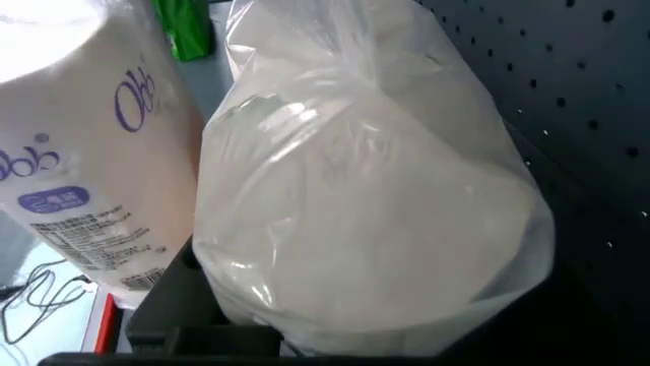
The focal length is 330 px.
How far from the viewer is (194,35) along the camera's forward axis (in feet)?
1.476

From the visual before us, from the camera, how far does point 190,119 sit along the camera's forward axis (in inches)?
8.36

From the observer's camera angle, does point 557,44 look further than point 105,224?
Yes

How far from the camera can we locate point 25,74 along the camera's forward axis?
110mm

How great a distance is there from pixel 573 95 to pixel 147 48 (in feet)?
0.790

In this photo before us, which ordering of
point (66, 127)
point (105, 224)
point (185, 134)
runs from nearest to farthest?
point (66, 127) < point (105, 224) < point (185, 134)

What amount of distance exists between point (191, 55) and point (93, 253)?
1.228 feet

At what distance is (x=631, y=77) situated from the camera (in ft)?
0.566

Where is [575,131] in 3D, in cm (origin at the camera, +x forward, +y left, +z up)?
(20.6, -15.4, 3.2)

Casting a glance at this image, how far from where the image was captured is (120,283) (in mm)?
187

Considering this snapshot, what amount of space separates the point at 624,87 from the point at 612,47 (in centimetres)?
2.2

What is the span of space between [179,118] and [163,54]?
0.036 meters

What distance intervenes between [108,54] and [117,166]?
0.046 m

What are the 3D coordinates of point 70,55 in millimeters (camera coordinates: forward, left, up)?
(120, 89, 45)

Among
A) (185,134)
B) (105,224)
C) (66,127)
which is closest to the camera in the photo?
(66,127)

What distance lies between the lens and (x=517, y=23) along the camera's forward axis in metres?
0.235

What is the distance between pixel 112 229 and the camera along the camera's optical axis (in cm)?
16.0

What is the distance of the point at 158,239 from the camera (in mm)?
179

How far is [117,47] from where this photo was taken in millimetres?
143

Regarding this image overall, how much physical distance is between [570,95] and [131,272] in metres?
0.274

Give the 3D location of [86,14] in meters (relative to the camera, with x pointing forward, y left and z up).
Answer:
(0.143, 0.099, 0.071)

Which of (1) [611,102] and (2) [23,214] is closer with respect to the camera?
(2) [23,214]
